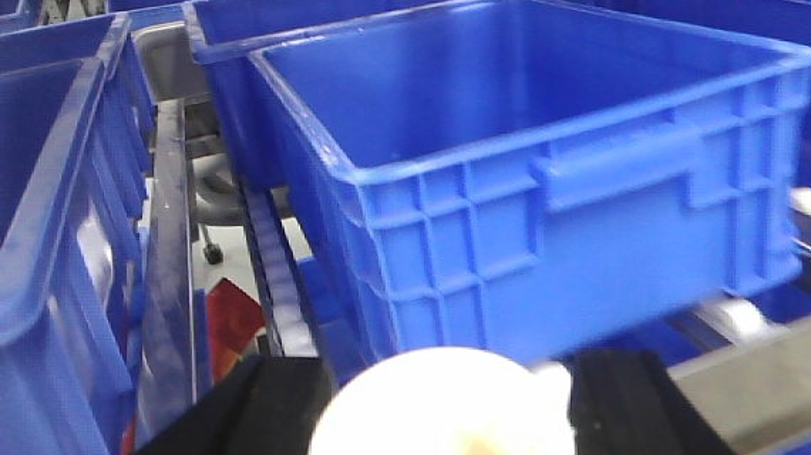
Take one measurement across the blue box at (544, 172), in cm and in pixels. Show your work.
True span ≈ 41.2 cm
Endpoints: (299, 219), (798, 125)
Span in the image = √((798 - 299)² + (219 - 125)²) = 508 px
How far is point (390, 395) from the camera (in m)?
0.107
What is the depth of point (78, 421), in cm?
34.1
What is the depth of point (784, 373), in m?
0.428
